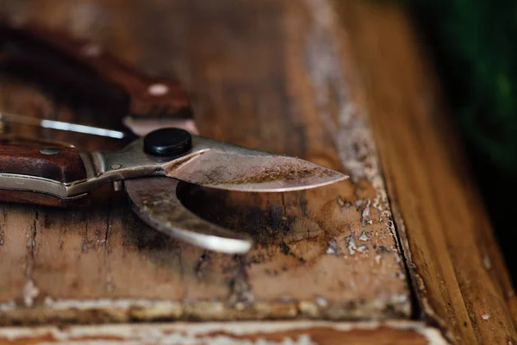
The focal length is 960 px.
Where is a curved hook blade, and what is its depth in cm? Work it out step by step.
Location: (177, 216)
Opposite edges: (124, 184), (246, 251)
Size in the image = sqrt((246 - 124)**2 + (251 - 184)**2) = 139 px
Physical size ~ 4.0 cm
Depth = focal length * physical size / size in the image = 960 * 4.0 / 139 = 27.6 cm
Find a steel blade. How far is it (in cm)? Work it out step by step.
Location: (250, 170)
Opposite edges: (165, 168), (346, 177)
Size in the image = sqrt((346 - 165)**2 + (177 - 168)**2) = 181 px
Physical size ~ 5.6 cm
Depth = focal length * physical size / size in the image = 960 * 5.6 / 181 = 29.7 cm
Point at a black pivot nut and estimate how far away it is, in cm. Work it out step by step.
Location: (167, 142)
Opposite edges: (144, 144), (191, 141)
Size in the image = sqrt((191 - 144)**2 + (144 - 141)**2) = 47 px
Physical size ~ 1.5 cm
Depth = focal length * physical size / size in the image = 960 * 1.5 / 47 = 30.6 cm
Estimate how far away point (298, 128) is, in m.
0.370
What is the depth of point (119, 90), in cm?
35.0
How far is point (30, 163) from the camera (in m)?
0.287
